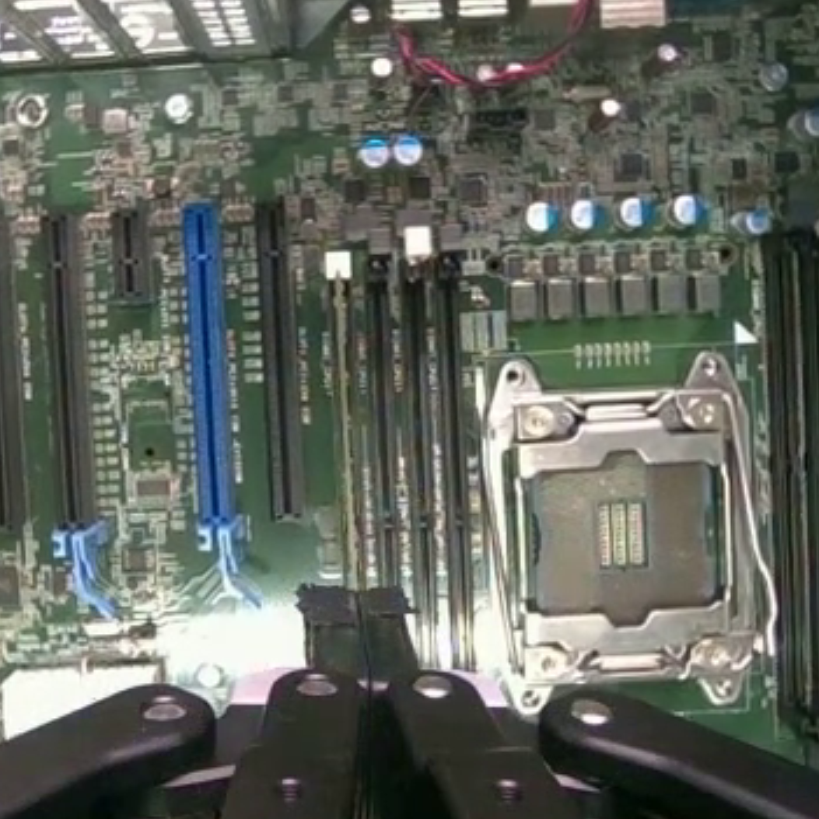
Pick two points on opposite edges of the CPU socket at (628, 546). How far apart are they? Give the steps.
Real size ≈ 8.3 cm
Edges: (623, 391), (634, 680)
Apparent size = √((634 − 623)² + (680 − 391)²) = 289 px
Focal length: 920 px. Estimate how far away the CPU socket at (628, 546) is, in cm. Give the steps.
Distance = focal length × real size ÷ apparent size = 920 × 8.3 ÷ 289 = 26.4 cm
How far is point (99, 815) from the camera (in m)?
0.09
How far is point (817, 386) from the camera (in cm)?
26.0
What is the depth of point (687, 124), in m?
0.26
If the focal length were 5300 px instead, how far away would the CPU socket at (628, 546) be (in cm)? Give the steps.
Distance = focal length × real size ÷ apparent size = 5300 × 8.3 ÷ 289 = 152.2 cm
